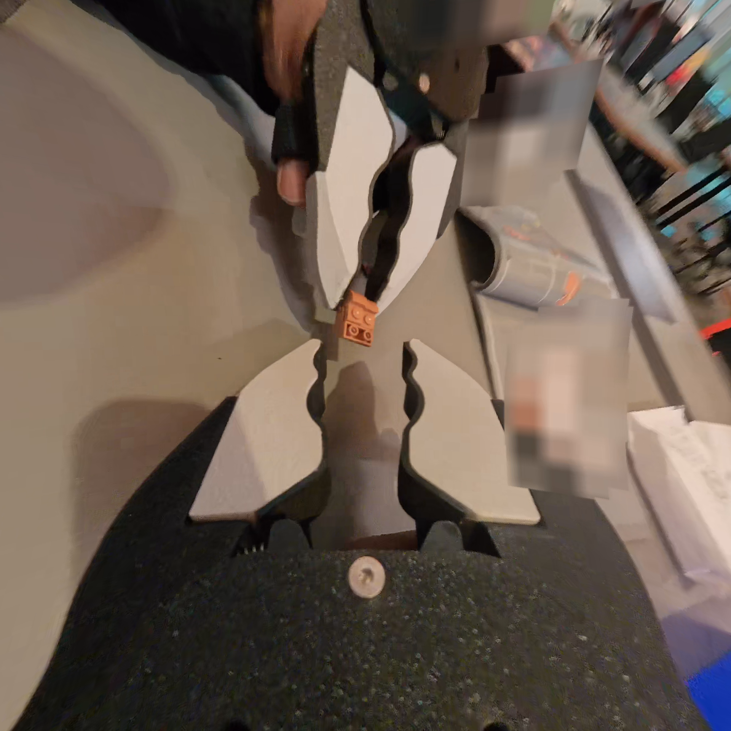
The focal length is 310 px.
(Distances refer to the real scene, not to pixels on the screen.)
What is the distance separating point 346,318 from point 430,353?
0.04m

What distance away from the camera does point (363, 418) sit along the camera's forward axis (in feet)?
0.56

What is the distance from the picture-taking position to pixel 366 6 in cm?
11.4

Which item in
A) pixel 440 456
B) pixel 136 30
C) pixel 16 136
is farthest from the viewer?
pixel 136 30

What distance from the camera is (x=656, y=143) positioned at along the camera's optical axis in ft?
5.95

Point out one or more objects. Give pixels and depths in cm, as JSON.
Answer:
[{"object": "brick assembly", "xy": [356, 321], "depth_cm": 13.9}]

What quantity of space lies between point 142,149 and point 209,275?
0.09m

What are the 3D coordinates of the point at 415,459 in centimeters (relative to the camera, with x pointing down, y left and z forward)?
(2.3, -1.2, 7.4)

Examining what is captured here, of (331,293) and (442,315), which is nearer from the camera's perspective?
(331,293)

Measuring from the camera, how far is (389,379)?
0.615 ft

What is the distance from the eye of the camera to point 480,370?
224mm

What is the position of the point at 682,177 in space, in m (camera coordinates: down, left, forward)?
(-2.683, -4.532, 4.380)

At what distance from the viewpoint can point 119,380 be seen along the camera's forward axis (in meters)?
0.13

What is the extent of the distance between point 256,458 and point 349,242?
3.88 inches

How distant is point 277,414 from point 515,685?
7.0 cm

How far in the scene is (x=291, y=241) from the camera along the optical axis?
0.20 m

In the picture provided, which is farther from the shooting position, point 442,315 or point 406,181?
point 442,315

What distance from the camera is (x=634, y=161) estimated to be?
2.05 meters
